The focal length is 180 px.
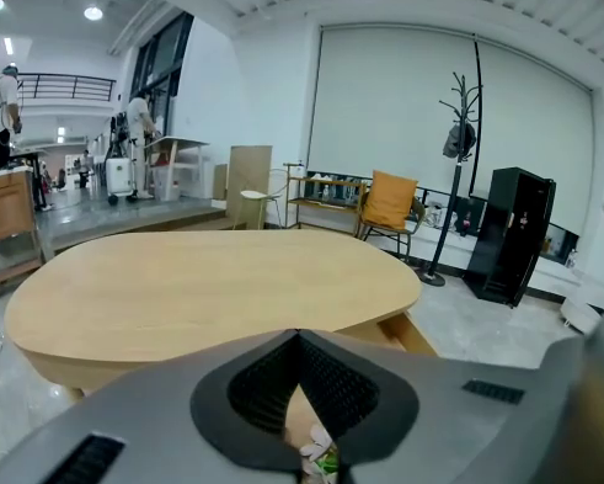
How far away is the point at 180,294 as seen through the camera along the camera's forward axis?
279 mm

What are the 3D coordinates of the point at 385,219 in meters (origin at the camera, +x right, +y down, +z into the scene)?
(0.688, -0.181, 1.450)

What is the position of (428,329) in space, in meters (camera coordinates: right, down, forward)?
(0.744, 0.515, 0.918)

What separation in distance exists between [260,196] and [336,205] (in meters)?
0.729

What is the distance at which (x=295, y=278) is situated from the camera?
382 millimetres

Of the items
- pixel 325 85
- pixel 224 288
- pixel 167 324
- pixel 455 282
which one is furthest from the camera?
pixel 325 85

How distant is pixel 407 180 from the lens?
149.1 cm

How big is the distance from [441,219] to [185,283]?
2.090 m

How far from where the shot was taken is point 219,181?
2.313 meters

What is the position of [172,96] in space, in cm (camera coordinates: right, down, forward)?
(-267.0, -302.2, 275.5)

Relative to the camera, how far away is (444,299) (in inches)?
47.35

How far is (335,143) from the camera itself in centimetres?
187.1

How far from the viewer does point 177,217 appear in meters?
1.680

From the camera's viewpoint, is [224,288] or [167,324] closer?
[167,324]

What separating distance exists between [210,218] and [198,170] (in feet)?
2.378

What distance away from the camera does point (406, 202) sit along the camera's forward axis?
1467mm

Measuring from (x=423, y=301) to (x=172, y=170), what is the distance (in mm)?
2775

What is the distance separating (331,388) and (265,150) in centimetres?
224.7

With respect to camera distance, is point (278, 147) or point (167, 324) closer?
point (167, 324)

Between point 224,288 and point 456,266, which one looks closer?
point 224,288

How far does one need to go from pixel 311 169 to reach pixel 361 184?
81.3 cm

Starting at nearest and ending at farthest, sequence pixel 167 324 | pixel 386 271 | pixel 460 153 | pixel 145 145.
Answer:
pixel 167 324 < pixel 386 271 < pixel 460 153 < pixel 145 145

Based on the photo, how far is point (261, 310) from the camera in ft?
0.914
